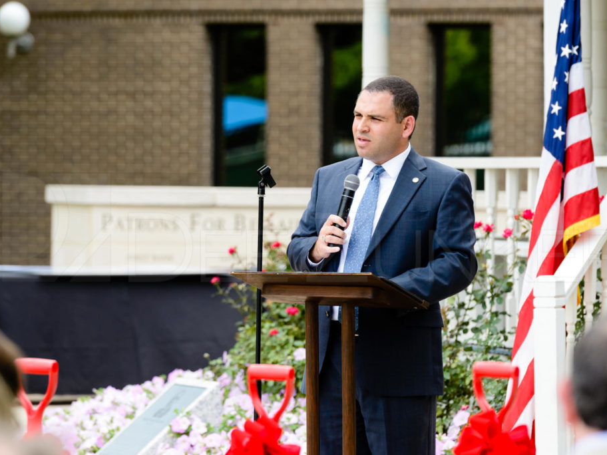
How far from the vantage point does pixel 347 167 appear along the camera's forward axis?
6483 millimetres

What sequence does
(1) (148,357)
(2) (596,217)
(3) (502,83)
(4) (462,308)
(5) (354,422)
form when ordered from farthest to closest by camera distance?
(3) (502,83)
(1) (148,357)
(4) (462,308)
(2) (596,217)
(5) (354,422)

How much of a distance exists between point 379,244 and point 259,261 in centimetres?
164

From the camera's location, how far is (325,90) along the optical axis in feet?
78.2

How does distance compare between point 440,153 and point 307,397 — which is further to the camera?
point 440,153

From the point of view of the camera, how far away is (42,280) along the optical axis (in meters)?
12.9

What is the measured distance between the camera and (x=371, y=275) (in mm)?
4831

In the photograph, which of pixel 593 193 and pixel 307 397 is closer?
pixel 307 397

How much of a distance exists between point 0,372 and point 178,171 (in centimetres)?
2081

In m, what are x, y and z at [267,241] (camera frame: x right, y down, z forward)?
(-0.29, 0.11, 13.56)

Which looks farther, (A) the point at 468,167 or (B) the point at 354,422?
(A) the point at 468,167

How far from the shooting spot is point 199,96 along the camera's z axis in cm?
2371

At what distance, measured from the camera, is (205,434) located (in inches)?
386

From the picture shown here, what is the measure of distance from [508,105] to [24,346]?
10.9m

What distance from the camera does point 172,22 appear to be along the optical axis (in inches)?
935

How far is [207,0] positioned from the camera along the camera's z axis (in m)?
23.7

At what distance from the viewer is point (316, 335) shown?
5.70 m

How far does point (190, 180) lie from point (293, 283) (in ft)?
60.4

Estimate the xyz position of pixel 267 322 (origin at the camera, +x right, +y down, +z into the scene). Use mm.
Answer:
(-250, 666, 12002)

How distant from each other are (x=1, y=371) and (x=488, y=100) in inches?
841

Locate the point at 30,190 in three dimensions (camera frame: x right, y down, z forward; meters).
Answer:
(-3.81, -0.52, 23.87)

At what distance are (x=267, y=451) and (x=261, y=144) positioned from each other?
61.9 feet

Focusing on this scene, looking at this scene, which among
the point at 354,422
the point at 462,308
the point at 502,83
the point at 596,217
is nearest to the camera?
the point at 354,422
